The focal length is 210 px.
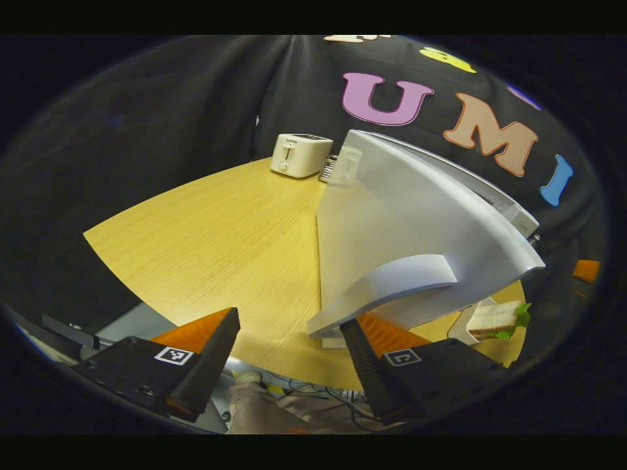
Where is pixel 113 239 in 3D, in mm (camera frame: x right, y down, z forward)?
(-361, 8, 247)

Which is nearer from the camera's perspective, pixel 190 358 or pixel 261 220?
pixel 190 358

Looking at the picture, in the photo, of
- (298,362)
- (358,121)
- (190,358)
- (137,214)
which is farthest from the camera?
(358,121)

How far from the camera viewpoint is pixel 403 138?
1.928 feet

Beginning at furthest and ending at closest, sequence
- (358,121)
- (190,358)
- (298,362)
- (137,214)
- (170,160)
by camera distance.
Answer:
(358,121), (170,160), (137,214), (298,362), (190,358)

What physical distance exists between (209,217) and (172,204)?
0.354 ft

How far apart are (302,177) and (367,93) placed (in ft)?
1.402

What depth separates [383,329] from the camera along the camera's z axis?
4.35 inches

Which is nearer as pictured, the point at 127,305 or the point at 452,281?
the point at 452,281

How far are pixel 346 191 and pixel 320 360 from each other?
25.4cm

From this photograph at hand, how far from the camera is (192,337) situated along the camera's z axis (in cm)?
8.6

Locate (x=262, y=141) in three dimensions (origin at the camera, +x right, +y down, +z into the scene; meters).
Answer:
(-0.213, -0.471, 0.813)

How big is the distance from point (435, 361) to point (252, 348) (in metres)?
0.204

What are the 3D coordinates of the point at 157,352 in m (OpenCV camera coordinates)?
(-0.067, 0.059, 0.058)

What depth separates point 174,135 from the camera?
47.6 cm

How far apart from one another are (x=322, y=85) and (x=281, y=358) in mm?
900

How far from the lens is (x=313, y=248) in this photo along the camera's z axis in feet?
1.261

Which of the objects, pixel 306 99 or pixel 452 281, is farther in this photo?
pixel 306 99

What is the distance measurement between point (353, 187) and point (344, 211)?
4.1 cm

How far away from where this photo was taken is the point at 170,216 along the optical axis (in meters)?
0.345

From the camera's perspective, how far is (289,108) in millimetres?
692

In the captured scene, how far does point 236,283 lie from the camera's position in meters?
0.273

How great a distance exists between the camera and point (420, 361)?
0.215 feet
